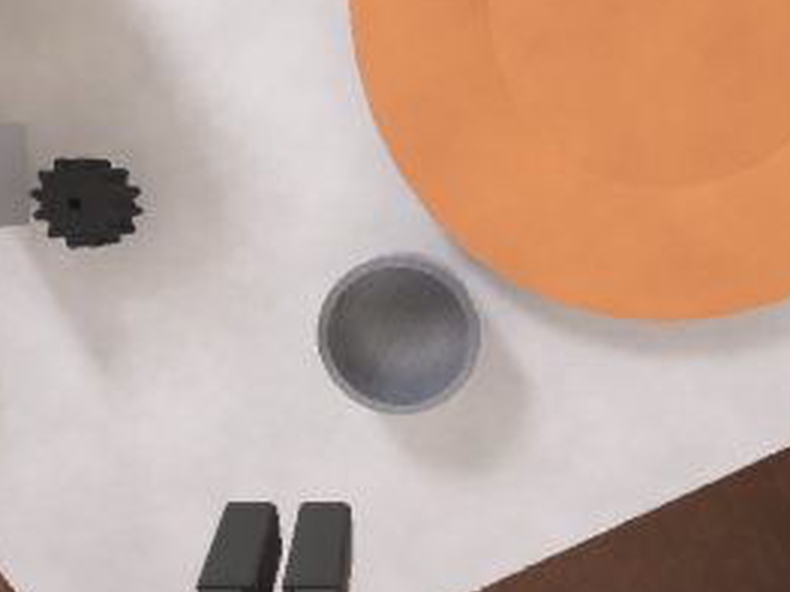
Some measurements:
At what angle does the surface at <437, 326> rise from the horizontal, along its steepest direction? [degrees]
0°.
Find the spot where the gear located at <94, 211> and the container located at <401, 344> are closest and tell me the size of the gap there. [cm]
9.3 cm.
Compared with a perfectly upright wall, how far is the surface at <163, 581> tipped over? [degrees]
90°.
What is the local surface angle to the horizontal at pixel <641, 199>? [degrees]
16°.
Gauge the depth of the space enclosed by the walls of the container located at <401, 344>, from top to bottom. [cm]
2.3 cm.
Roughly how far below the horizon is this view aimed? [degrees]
77°.
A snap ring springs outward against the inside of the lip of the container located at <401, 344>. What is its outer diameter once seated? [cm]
5.9 cm.
